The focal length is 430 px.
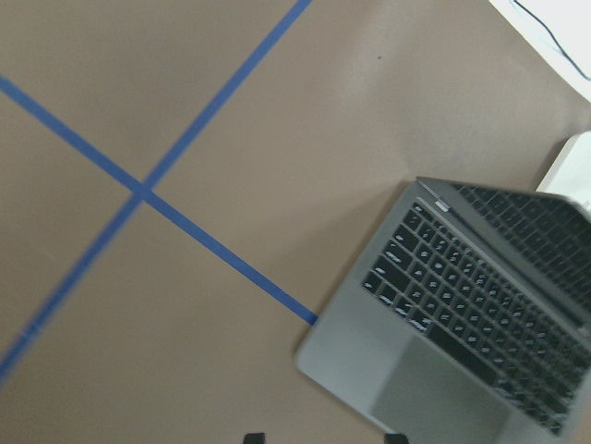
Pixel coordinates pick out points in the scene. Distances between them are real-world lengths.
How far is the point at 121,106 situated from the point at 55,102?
0.049 meters

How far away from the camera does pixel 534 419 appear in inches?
17.36

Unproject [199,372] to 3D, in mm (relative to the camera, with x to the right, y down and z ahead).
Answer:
(-79, 123, 356)

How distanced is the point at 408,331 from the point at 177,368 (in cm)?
21.3

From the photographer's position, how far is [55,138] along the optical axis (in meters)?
0.339

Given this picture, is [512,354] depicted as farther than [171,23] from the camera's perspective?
Yes

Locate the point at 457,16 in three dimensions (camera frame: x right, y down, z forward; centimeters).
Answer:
(17.5, -22.4, 46.3)

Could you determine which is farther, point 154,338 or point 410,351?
point 410,351

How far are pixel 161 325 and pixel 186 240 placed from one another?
7.1 centimetres

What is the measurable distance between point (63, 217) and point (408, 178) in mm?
313

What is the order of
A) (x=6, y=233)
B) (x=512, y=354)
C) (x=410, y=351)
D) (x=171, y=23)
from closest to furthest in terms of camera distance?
(x=6, y=233), (x=171, y=23), (x=410, y=351), (x=512, y=354)

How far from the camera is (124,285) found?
0.345 metres

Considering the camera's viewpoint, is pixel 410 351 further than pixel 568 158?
No

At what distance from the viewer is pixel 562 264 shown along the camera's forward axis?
40.0 cm

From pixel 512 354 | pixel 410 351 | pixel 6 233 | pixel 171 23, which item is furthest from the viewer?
pixel 512 354

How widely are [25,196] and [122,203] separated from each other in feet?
0.230

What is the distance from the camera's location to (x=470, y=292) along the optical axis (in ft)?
1.423

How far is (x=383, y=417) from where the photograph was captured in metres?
0.396

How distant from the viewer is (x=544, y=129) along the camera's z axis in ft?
1.594

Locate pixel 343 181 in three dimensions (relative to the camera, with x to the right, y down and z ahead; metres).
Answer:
(0.046, -0.040, 0.408)

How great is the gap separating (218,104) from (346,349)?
0.248 metres

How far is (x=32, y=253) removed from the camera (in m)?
0.328

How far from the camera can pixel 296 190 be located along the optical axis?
39.4 cm
